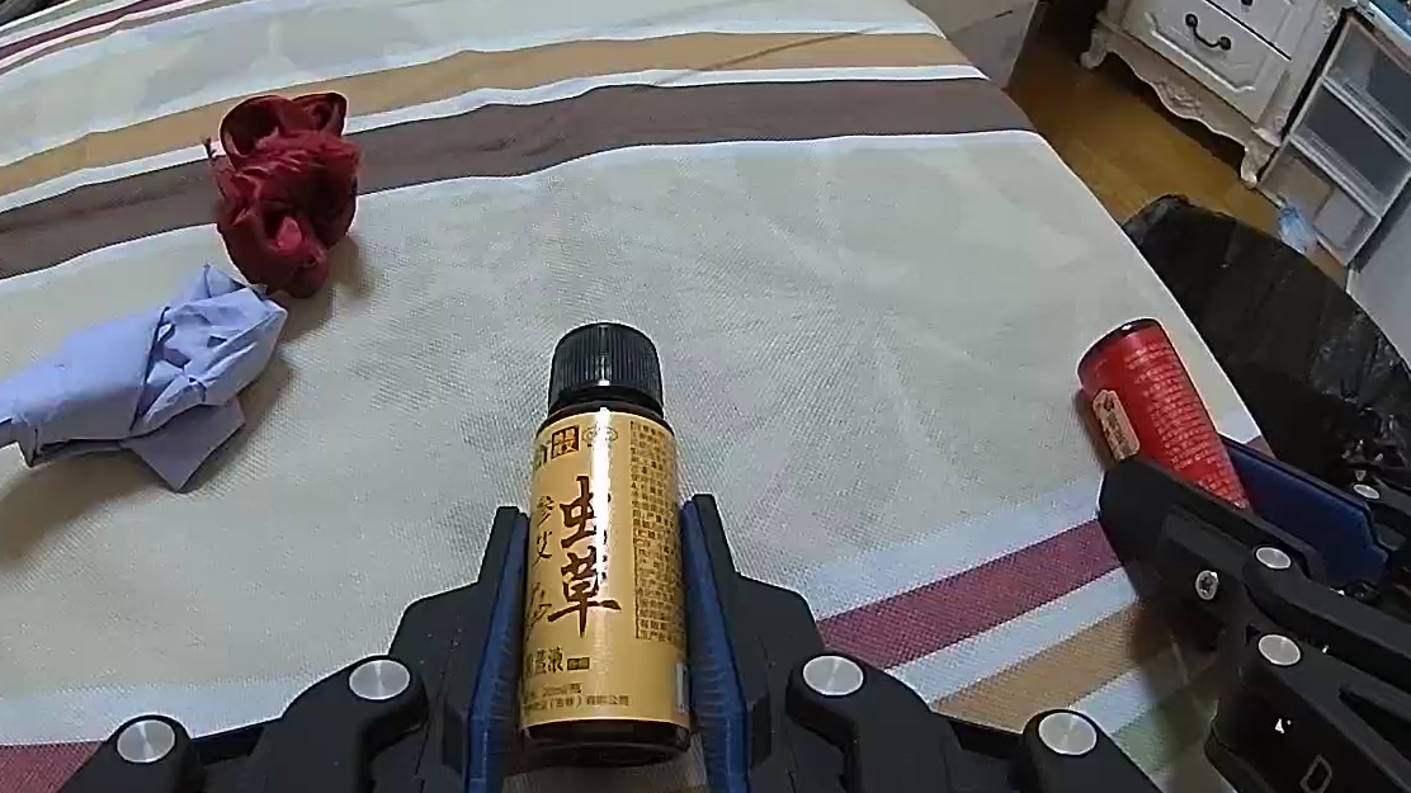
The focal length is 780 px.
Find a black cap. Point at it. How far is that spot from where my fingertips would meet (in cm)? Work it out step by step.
Where the fingertips would meet: at (601, 542), depth: about 13.1 cm
Black cap: at (603, 359), depth: about 12.8 cm
Ahead = object depth - fingertip depth = 12.8 - 13.1 = -0.3 cm
Right of the fingertips: about 0.0 cm
Down from the fingertips: about -3.2 cm
Distance = sqrt(ahead^2 + right^2 + down^2) = sqrt((-0.3)^2 + 0.0^2 + (-3.2)^2) = 3.2 cm
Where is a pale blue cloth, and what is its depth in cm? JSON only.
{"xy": [151, 382], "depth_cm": 12.8}
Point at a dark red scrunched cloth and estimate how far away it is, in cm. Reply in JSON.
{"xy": [286, 170], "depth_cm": 15.7}
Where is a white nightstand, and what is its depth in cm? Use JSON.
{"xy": [1223, 10], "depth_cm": 118.3}
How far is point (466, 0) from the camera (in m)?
0.253
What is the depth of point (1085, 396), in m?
0.156
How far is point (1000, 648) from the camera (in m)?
0.118
